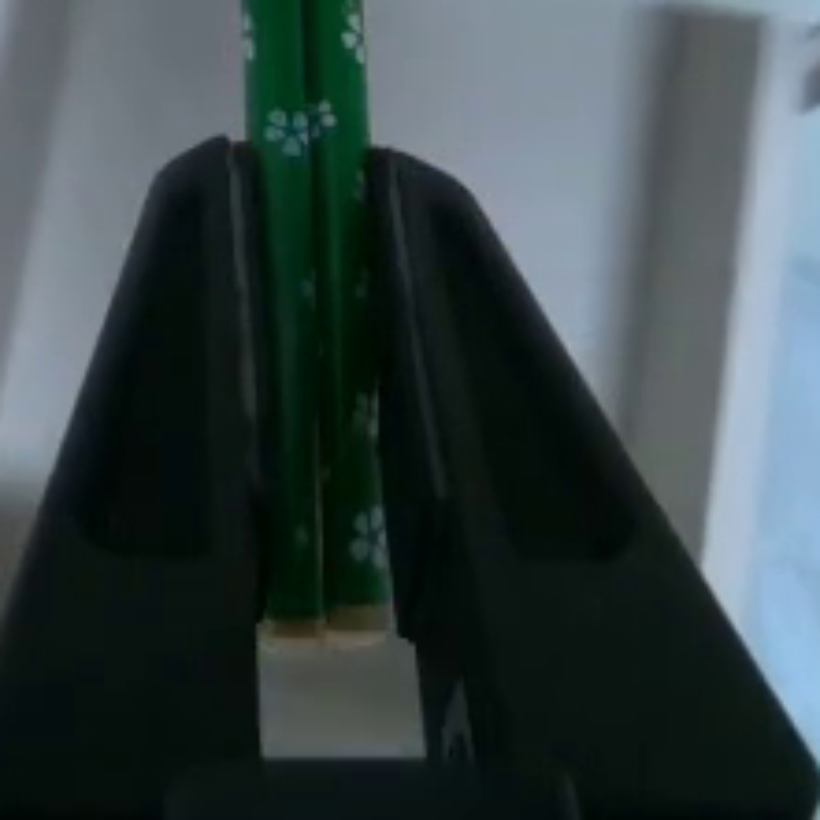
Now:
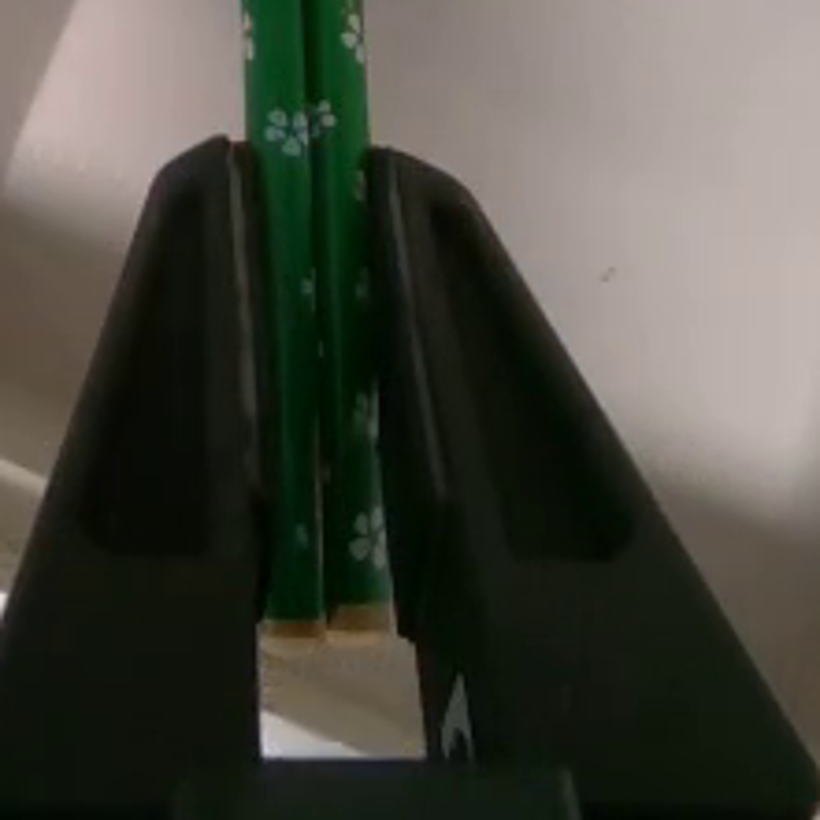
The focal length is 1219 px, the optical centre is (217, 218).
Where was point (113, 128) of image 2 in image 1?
[51, 431]
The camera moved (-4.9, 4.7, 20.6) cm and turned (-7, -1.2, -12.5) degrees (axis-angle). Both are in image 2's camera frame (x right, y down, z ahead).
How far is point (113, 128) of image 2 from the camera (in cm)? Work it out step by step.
Match in image 1: (51, 431)
Lens distortion: small
Without the rotation = (51, 431) rotated by (7, 1.2, 12.5) degrees = (53, 243)
Disparity in y = 243 - 128 = 115 px
Pixels from centre = 243 - 218 = 25 px
Depth = (focal length * move down - pixels from centre * move ahead) / disparity = (1219 * 4.7 - 25 * 20.6) / 115 = (5729.3 - 515) / 115 = 5214.3 / 115 = 45.3 cm
